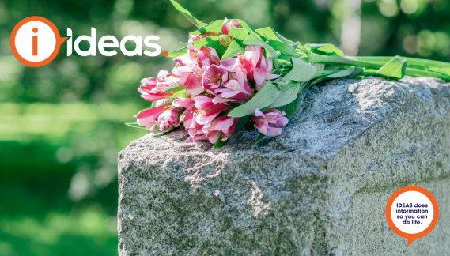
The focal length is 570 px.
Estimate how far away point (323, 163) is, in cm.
50.0
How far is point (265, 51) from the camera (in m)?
0.54
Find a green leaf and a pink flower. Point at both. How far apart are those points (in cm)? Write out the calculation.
Green leaf: at (334, 75), depth ≈ 62.9 cm
Pink flower: at (194, 67), depth ≈ 53.8 cm
Gap in the image plane ≈ 15.1 cm
Depth gap = 62.9 − 53.8 = 9.1 cm
Total distance = √(gap in the image plane² + depth gap²) = √(15.1² + 9.1²) = 17.6 cm
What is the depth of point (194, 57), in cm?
54.3
